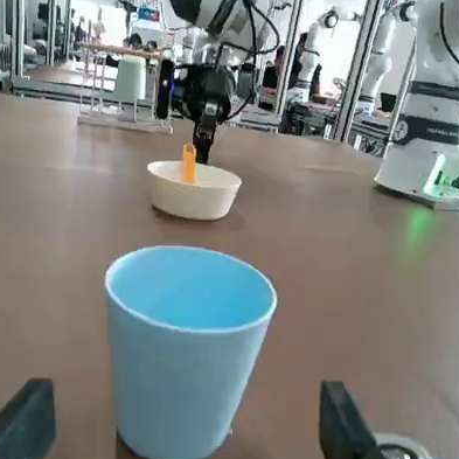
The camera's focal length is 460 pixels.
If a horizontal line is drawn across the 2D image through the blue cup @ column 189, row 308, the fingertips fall below it.
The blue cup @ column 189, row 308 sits 8.8 cm from the gripper's fingertips.
